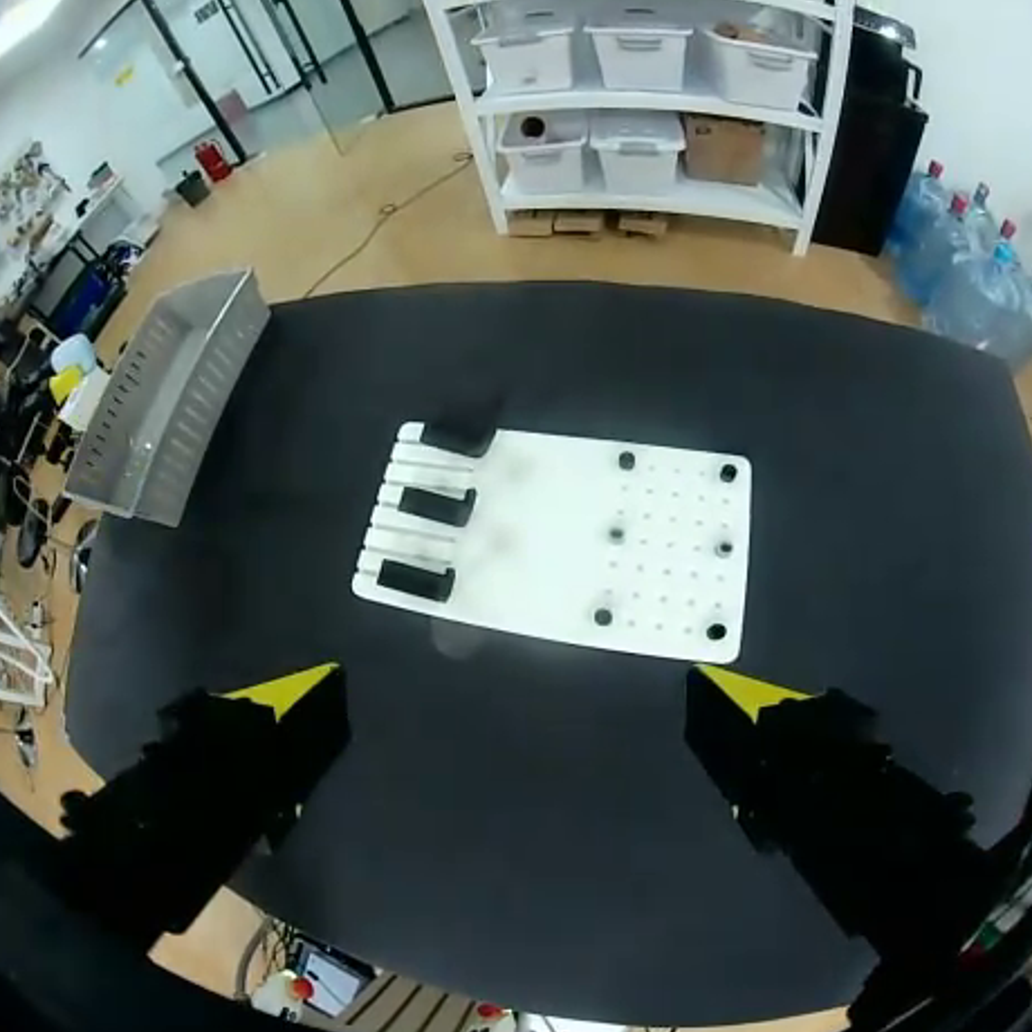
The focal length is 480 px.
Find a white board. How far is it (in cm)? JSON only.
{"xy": [570, 539], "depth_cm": 34.6}
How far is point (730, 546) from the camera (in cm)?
32.0
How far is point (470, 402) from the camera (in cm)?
41.2
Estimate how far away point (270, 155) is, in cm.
260.9
